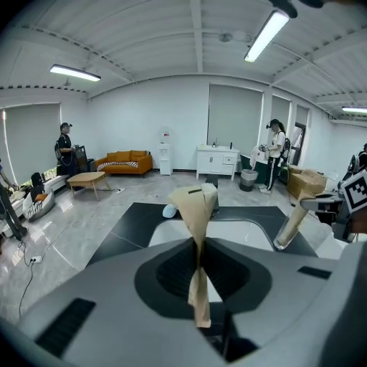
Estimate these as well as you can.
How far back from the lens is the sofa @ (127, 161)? 3.11 m
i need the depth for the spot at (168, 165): 2.93 m
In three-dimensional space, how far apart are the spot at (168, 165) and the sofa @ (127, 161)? 1.32 m
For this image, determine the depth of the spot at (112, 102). 2.68 m
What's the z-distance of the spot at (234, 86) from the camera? 2.15 m
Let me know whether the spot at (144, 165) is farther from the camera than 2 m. yes
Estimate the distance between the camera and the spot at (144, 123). 2.87 m
